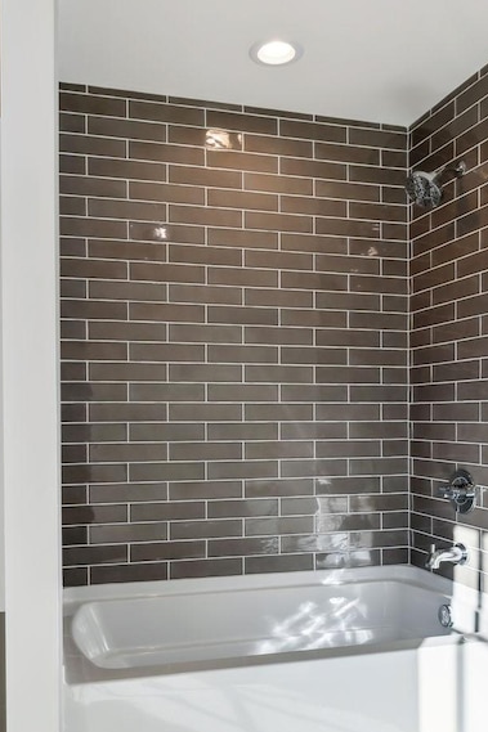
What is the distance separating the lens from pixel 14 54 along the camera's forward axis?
182 centimetres

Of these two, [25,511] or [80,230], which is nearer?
[25,511]

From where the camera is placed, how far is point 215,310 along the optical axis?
2991 mm

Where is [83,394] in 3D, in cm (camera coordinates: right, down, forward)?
(-63, 11, 279)

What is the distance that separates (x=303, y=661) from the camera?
2.08 metres

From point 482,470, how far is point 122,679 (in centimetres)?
157

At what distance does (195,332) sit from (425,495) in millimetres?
1225

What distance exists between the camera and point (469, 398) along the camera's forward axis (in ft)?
9.30

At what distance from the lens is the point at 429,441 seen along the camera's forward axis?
3.11 metres

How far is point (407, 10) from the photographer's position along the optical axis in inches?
97.2

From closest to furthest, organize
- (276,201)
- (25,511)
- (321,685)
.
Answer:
1. (25,511)
2. (321,685)
3. (276,201)

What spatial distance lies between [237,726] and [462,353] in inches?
65.7

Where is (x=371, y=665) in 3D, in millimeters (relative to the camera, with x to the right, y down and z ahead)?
(394, 927, 2149)

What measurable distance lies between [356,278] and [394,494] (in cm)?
98

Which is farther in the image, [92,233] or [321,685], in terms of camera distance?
[92,233]

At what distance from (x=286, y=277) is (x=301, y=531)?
1.09m

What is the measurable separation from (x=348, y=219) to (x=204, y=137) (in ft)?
2.35

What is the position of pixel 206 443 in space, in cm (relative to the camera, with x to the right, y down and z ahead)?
(-16, 32, 294)

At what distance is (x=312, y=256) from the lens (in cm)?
315

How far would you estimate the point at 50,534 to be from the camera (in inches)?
69.5

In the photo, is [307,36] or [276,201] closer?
[307,36]

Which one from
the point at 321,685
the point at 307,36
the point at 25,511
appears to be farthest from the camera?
the point at 307,36

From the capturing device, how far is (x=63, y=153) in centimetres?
284
